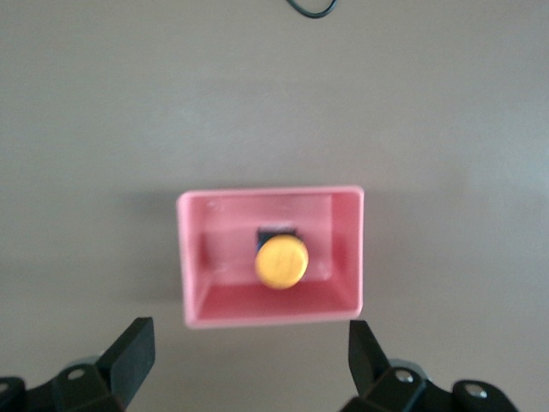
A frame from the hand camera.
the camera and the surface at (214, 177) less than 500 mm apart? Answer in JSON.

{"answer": true}

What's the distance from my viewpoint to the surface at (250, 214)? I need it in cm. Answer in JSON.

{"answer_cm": 32.9}

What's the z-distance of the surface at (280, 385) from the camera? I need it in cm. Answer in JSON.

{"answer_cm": 35.8}

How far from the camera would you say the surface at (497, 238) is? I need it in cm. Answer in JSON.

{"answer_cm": 35.8}

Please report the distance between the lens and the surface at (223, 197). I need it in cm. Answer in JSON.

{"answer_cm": 32.4}

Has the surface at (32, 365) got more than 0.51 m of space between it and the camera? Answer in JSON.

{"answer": false}

